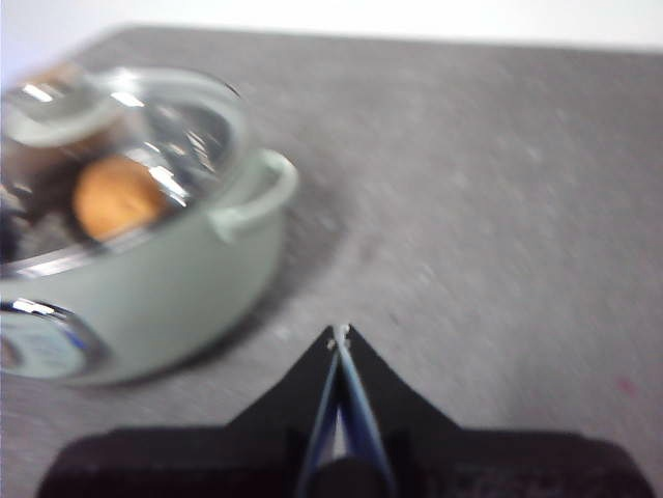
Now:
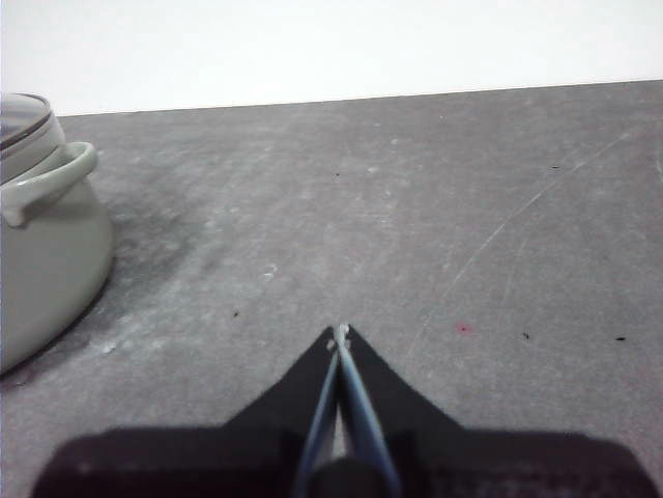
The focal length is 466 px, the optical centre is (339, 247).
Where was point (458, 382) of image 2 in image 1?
hidden
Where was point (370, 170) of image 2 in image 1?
[532, 153]
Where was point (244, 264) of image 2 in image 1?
[400, 260]
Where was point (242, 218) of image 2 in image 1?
[395, 199]
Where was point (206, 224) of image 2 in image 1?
[360, 201]
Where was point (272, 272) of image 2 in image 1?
[428, 276]
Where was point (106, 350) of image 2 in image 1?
[282, 335]
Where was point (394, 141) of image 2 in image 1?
[561, 116]
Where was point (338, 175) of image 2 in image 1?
[495, 156]
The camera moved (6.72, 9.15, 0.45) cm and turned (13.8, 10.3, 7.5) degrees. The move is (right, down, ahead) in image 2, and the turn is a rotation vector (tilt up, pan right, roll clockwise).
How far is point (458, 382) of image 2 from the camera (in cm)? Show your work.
Match in image 1: hidden, so can't triangulate
Estimated depth ≈ 26.4 cm
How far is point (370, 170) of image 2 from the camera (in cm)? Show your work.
Match in image 1: (532, 153)
Lens distortion: small
Corrected for the turn = (532, 153) rotated by (-13.8, -10.3, -7.5) degrees = (431, 251)
Parallax in y = 251 − 170 = 81 px
Pixels from centre = 251 − 247 = 4 px
Depth = (focal length × move down − pixels from centre × move ahead) ÷ parallax = (466 × 9.15 − 4 × 0.45) ÷ 81 = (4263.9 − 1.8) ÷ 81 = 4262.1 ÷ 81 = 52.6 cm
